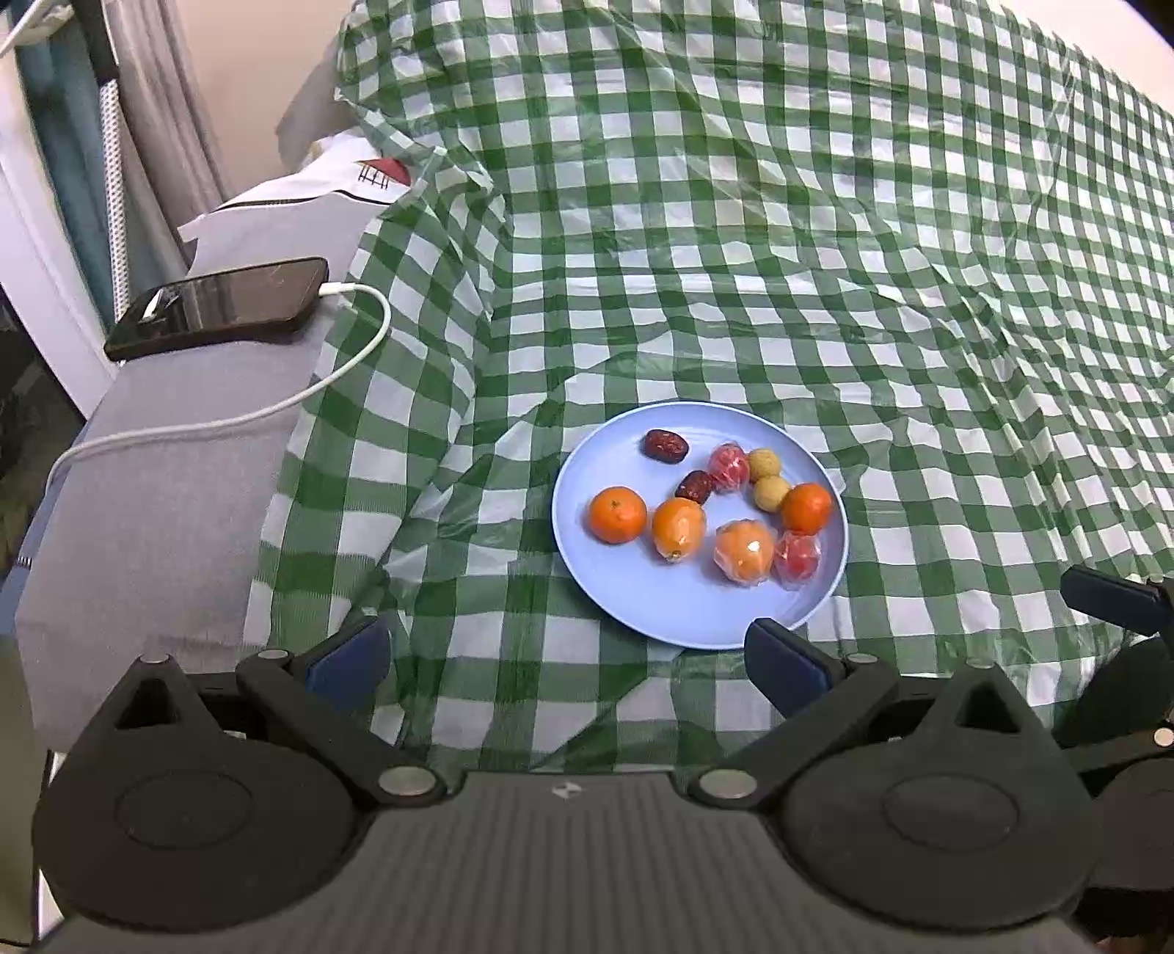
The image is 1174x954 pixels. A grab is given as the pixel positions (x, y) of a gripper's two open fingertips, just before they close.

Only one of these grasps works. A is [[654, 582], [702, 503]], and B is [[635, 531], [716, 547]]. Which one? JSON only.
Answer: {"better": "A", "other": "blocked"}

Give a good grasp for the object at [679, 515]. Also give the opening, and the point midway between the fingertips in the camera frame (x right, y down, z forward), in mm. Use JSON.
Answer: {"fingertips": [[647, 573], [706, 507]], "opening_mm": 66, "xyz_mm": [71, 32, 349]}

